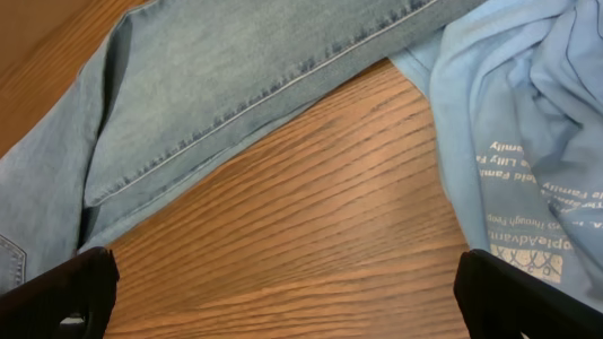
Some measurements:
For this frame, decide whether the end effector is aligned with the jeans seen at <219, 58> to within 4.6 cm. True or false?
false
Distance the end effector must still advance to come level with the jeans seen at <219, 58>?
28.9 cm
